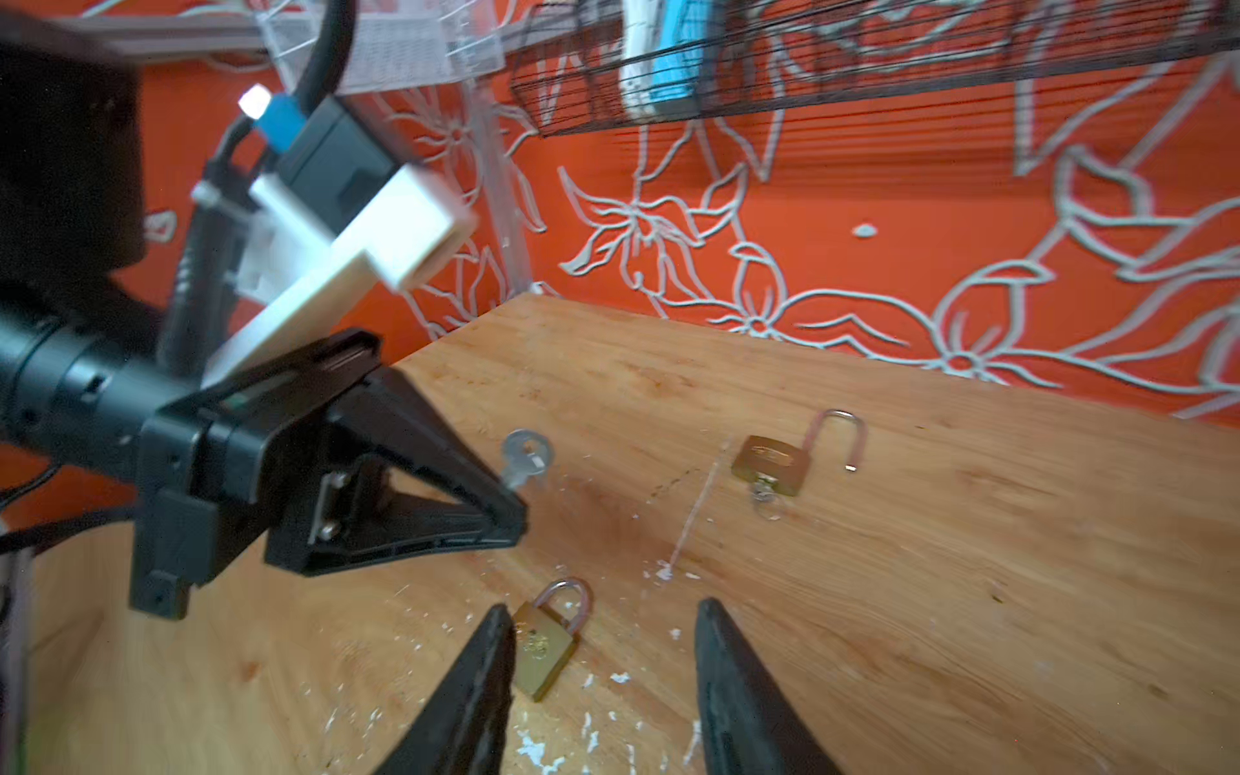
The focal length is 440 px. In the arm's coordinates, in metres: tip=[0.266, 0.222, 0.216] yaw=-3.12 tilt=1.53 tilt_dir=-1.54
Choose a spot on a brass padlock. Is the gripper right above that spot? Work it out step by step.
Brass padlock: pixel (544, 636)
Going straight down, the gripper lands: below the image
Error right in the image: about -0.069 m
Error up in the image: about 0.119 m
Image right, in the arm's axes = (cos(yaw), sin(yaw)) = (cos(-3.12), sin(-3.12)) = (-1.000, -0.022)
Image up, in the arm's axes = (-sin(yaw), cos(yaw)) = (0.022, -1.000)
Move = error right * image right + error up * image up = -0.069 * (-1.000, -0.022) + 0.119 * (0.022, -1.000) = (0.072, -0.117) m
Goal = tip + move = (0.266, 0.222) + (0.072, -0.117) = (0.338, 0.105) m
Distance to move = sqrt(0.072^2 + (-0.117)^2) = 0.137 m
Lined up (within 0.02 m)? 0.137 >= 0.02, so no
